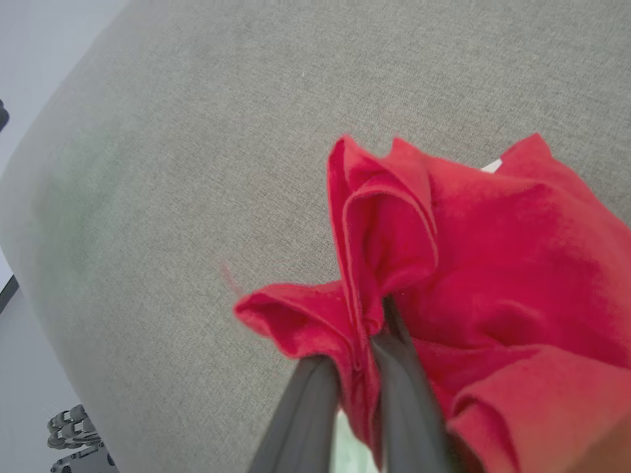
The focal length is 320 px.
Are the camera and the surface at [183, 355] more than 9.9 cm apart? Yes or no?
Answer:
yes
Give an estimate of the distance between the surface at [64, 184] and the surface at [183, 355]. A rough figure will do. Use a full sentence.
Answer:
Measured point to point, the surface at [64, 184] and the surface at [183, 355] are 22 cm apart.
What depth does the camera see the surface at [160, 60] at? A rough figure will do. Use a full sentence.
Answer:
Relative to the camera, the surface at [160, 60] sits at a depth of 32 cm.
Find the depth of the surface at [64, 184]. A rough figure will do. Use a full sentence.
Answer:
The surface at [64, 184] appears at a camera distance of 32 cm.
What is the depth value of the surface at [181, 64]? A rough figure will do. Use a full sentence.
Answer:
The estimated depth of the surface at [181, 64] from the camera is 30 cm.
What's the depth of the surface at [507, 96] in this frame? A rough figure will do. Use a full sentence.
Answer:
From the look of it, the surface at [507, 96] is 16 cm from the camera.
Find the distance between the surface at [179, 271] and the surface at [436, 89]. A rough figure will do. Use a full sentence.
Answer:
The distance separating the surface at [179, 271] and the surface at [436, 89] is roughly 20 cm.
